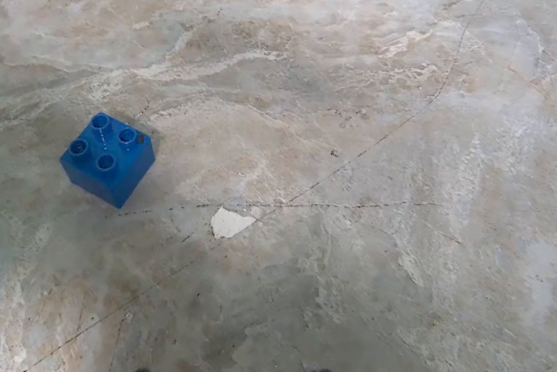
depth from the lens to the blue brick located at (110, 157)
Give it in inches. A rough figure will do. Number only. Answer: 8
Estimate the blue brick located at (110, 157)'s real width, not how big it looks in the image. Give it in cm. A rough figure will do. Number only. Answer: 4
